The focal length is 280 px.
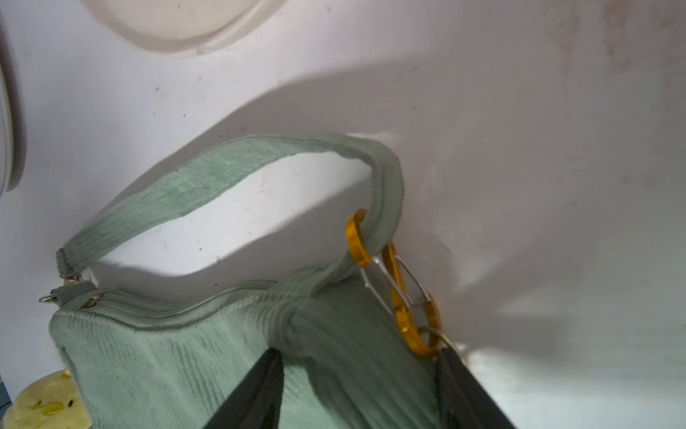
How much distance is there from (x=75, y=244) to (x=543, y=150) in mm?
287

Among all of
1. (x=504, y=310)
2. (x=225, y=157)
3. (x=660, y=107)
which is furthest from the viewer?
(x=225, y=157)

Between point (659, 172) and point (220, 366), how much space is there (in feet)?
0.58

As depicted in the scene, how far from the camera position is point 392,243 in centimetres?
10.6

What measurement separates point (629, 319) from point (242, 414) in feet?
0.35

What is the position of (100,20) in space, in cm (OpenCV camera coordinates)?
(-11.5, -8.7, 13.7)

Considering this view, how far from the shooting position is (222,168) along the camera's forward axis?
132 mm

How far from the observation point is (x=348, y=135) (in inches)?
4.07

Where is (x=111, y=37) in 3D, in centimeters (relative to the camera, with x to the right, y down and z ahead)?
(-12.6, -9.0, 15.6)

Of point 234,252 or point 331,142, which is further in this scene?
point 234,252

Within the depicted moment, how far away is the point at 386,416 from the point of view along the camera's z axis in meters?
0.09

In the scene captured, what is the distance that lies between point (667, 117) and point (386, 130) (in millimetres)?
73

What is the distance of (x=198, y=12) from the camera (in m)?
0.11

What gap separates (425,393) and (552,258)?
0.184ft

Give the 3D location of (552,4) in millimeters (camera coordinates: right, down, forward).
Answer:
(56, -52, 69)

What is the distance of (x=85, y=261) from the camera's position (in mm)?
220

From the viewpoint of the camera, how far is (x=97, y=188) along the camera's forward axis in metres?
0.20

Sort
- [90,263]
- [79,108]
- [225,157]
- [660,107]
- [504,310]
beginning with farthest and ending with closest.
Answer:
[90,263]
[79,108]
[225,157]
[504,310]
[660,107]

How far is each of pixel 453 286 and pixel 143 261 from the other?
190 mm

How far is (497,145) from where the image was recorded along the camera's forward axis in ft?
0.27

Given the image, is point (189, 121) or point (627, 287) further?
point (189, 121)

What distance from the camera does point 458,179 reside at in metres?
0.09

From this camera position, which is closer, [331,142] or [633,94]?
[633,94]
